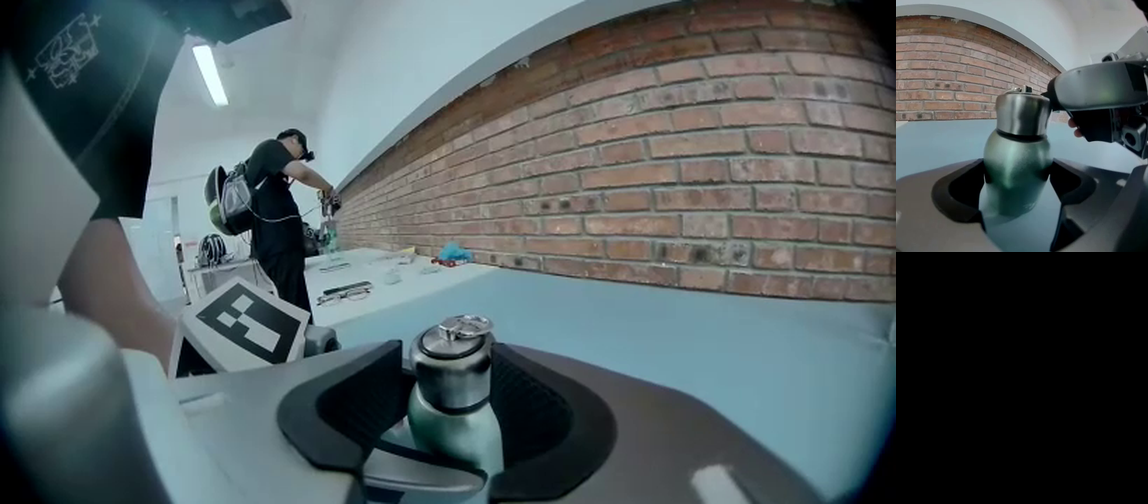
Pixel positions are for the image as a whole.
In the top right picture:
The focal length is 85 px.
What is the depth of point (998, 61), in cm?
55.3
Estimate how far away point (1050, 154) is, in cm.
8.9
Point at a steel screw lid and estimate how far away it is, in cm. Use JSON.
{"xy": [1022, 113], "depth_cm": 7.2}
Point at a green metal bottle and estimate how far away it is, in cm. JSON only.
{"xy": [1018, 161], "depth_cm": 7.4}
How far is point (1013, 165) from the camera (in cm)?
7.4
